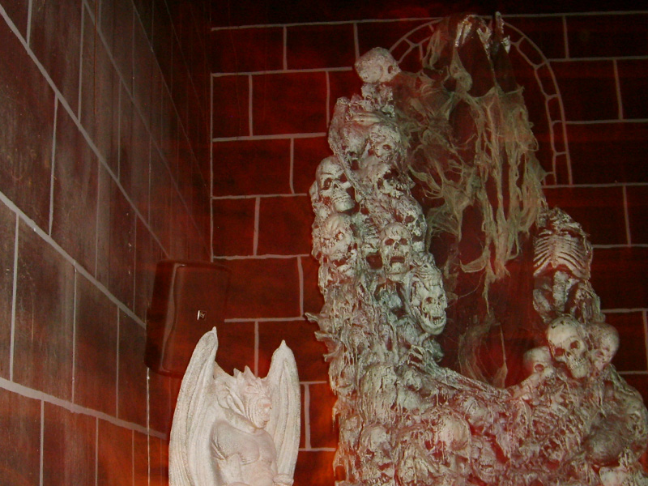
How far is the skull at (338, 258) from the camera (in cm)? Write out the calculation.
Opposite edges: (331, 214), (346, 282)
Physical span ≈ 25.8 cm
Span in the image = √((346 − 331)² + (282 − 214)²) = 70 px
Focal length ≈ 800 px
Distance = focal length × physical span ÷ span in the image = 800 × 25.8 ÷ 70 = 294.9 cm
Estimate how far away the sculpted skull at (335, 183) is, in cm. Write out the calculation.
Opposite edges: (330, 155), (343, 212)
Physical span ≈ 21.8 cm
Span in the image = √((343 − 330)² + (212 − 155)²) = 58 px
Distance = focal length × physical span ÷ span in the image = 800 × 21.8 ÷ 58 = 300.7 cm
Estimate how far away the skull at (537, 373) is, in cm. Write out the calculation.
Opposite edges: (547, 346), (523, 400)
Physical span ≈ 20.7 cm
Span in the image = √((547 − 523)² + (400 − 346)²) = 59 px
Distance = focal length × physical span ÷ span in the image = 800 × 20.7 ÷ 59 = 280.7 cm
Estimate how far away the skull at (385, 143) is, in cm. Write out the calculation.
Opposite edges: (385, 123), (385, 162)
Physical span ≈ 15.1 cm
Span in the image = 162 − 123 = 39 px
Distance = focal length × physical span ÷ span in the image = 800 × 15.1 ÷ 39 = 309.7 cm
